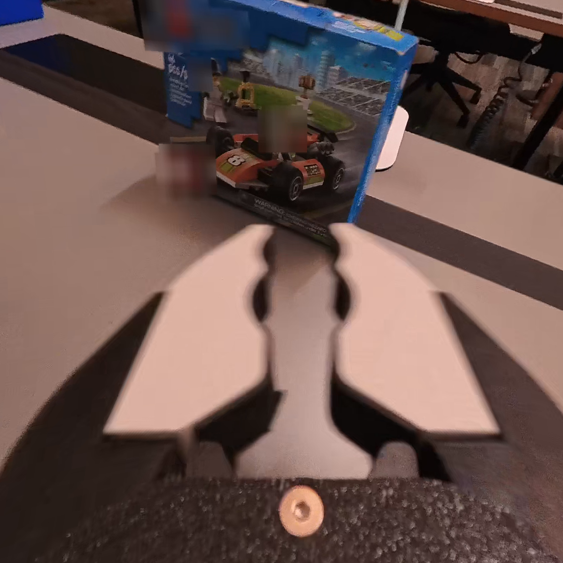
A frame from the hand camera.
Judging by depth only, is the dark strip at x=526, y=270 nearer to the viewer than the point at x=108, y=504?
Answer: No
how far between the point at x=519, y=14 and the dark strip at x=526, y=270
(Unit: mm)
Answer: About 1241 mm.
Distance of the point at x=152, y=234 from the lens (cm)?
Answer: It's about 28.0 cm away.
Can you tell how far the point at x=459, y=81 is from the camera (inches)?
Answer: I'd say 78.5 in.
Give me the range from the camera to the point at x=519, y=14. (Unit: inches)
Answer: It's roughly 40.9 in from the lens.
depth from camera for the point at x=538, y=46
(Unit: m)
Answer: About 1.087 m.
